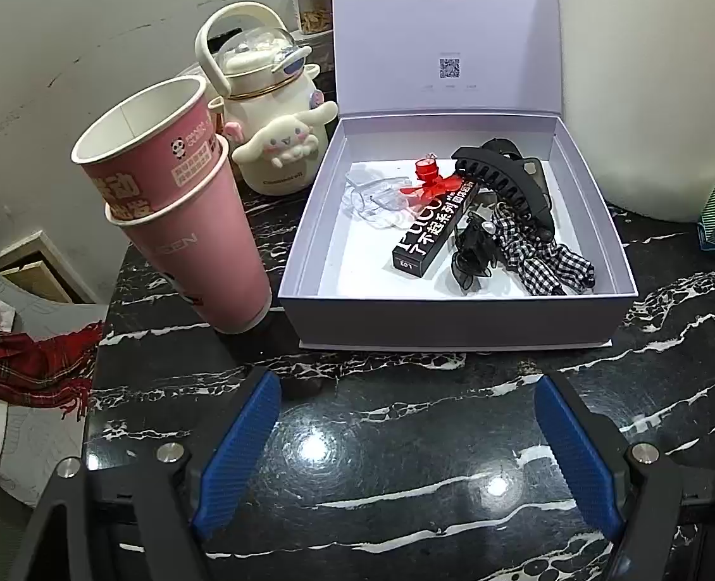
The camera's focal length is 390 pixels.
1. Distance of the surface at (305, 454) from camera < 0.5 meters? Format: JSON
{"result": true}
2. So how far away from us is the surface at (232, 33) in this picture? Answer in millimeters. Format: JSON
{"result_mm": 427}
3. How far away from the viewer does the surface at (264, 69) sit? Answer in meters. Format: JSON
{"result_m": 0.28}
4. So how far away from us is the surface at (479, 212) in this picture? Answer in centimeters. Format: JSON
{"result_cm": 32}
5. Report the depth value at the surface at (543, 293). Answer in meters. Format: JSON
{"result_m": 0.25}
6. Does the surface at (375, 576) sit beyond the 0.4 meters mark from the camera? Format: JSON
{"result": false}
